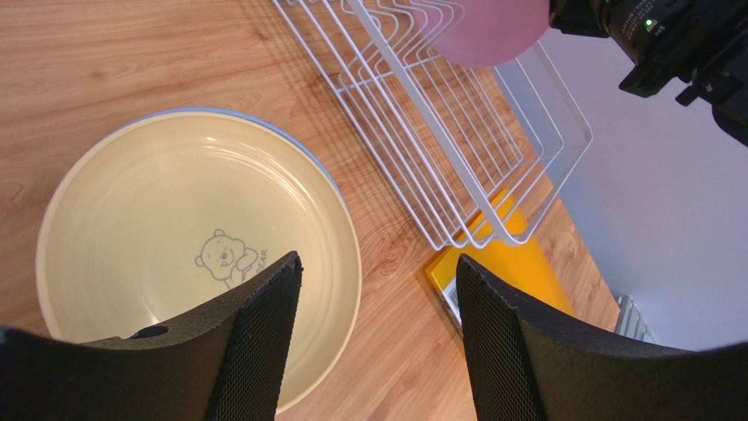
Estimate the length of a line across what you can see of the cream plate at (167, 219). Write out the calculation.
True span: about 20.1 cm
Edges: (55, 192), (359, 301)
Apparent span = sqrt((359 - 55)^2 + (301 - 192)^2) = 323 px
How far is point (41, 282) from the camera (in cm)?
17.9
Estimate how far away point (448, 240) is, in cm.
41.2
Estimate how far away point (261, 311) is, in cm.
10.0
